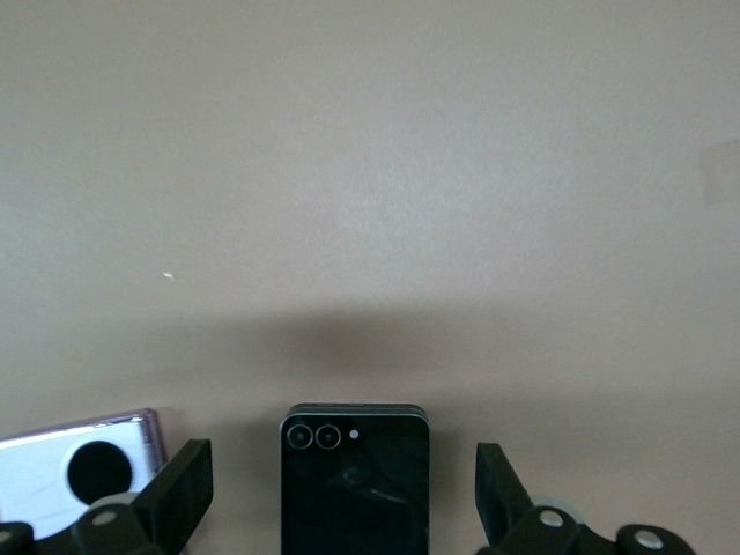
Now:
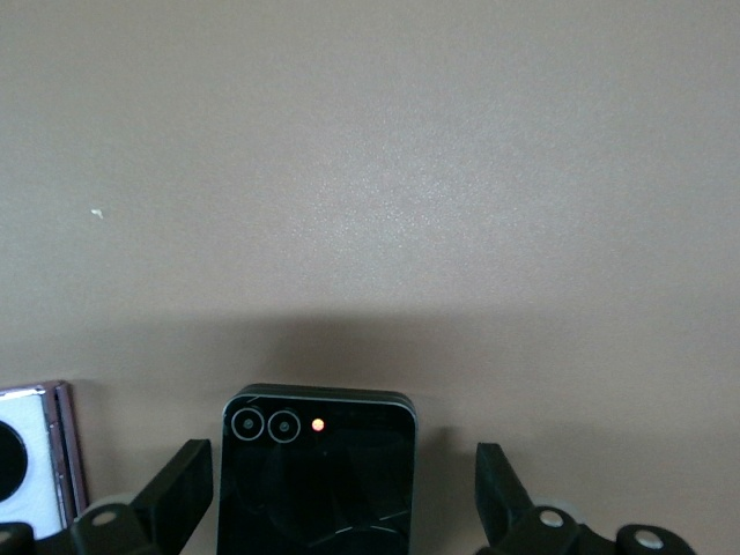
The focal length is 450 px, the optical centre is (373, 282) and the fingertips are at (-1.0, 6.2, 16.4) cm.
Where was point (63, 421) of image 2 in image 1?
[154, 440]
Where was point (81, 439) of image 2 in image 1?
[167, 454]
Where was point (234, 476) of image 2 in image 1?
[291, 478]
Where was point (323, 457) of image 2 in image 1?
[359, 458]
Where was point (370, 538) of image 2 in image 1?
[397, 525]
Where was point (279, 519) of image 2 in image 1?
[327, 510]
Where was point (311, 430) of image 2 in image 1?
[349, 438]
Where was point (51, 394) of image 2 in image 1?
[144, 421]
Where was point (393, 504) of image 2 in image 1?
[415, 493]
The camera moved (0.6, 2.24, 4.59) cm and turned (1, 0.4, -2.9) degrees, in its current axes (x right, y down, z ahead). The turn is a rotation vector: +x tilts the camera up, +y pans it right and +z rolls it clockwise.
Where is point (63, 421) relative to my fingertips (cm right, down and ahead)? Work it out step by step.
In image 1: (154, 440)
Lens distortion: small
With the camera's turn undone = (154, 440) rotated by (-1, -0.4, 2.9) degrees = (141, 438)
Shift in x = 141 − 63 = 78 px
Pixels from centre = 141 − 373 = -232 px
Depth = (focal length × move right − pixels from centre × move ahead) / shift = (450 × 0.6 − (-232) × 4.59) / 78 = (270 − (-1064.88)) / 78 = 1334.88 / 78 = 17.1 cm
Right of the camera ≈ -12.0 cm
Down from the camera ≈ 5.4 cm
Offset = (right, down, depth) − fingertips = (-12.0, 5.4, 17.1) − (-1.0, 6.2, 16.4) = (-11.0, -0.8, 0.7) cm
Between the fingers? no
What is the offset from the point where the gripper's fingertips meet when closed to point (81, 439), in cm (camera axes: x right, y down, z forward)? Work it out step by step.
In image 1: (167, 454)
Lens distortion: small
With the camera's turn undone = (167, 454) rotated by (-1, -0.4, 2.9) degrees = (153, 453)
Shift in x = 153 − 81 = 72 px
Pixels from centre = 153 − 373 = -220 px
Depth = (focal length × move right − pixels from centre × move ahead) / shift = (450 × 0.6 − (-220) × 4.59) / 72 = (270 − (-1009.8)) / 72 = 1279.8 / 72 = 17.8 cm
Right of the camera ≈ -11.7 cm
Down from the camera ≈ 6.3 cm
Offset = (right, down, depth) − fingertips = (-11.7, 6.3, 17.8) − (-1.0, 6.2, 16.4) = (-10.7, 0.1, 1.4) cm
Between the fingers? no
